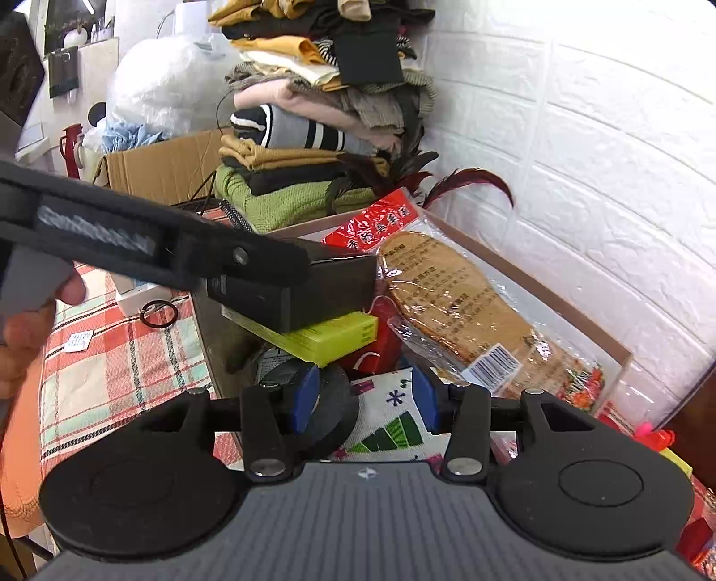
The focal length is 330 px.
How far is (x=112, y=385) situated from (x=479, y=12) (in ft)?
2.070

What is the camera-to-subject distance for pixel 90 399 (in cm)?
25.6

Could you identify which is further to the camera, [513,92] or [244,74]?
[244,74]

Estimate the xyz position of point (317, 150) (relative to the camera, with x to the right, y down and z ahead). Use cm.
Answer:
(-6.8, -18.7, 42.3)

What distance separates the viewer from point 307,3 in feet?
0.910

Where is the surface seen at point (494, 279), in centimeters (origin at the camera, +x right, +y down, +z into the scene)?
(12.1, -0.9, 30.3)

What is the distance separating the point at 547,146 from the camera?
0.324 meters

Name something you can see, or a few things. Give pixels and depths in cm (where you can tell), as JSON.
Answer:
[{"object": "container", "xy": [582, 322], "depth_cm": 23.6}, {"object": "black tape roll", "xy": [331, 402], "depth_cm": 19.9}, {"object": "yellow-green box", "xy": [331, 338]}]

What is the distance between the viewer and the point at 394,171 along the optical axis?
41.3cm

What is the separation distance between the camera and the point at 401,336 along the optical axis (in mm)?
257

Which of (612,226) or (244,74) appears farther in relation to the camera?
(244,74)

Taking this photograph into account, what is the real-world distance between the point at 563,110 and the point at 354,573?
41.4cm

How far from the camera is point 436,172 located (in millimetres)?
472

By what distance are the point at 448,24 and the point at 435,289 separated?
0.387 m

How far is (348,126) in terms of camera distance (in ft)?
1.365

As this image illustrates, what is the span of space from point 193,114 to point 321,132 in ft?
1.652

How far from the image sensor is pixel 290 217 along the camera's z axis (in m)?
0.393

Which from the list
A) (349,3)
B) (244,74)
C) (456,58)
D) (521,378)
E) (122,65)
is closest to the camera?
(521,378)
